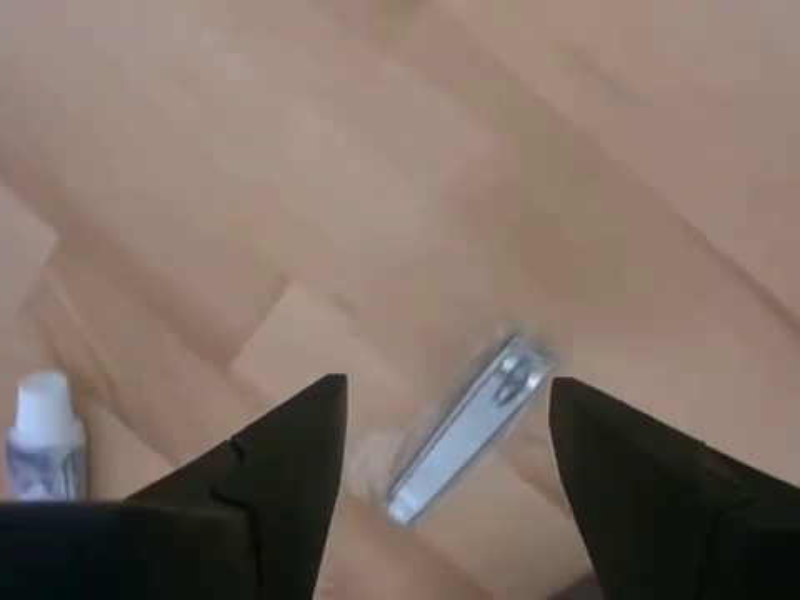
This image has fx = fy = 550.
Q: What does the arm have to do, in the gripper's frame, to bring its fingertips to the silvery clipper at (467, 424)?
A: 0.8 cm to the right / 4.2 cm down / 5.4 cm forward
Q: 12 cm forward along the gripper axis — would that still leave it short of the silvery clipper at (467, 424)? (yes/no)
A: No
